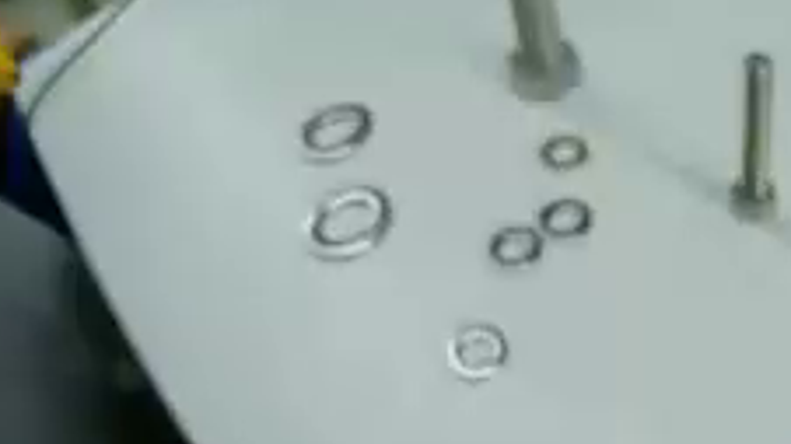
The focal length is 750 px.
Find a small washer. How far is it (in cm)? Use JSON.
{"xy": [351, 218], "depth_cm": 28.3}
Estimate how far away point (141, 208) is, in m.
0.319
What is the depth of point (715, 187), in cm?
25.4
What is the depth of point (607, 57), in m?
0.326
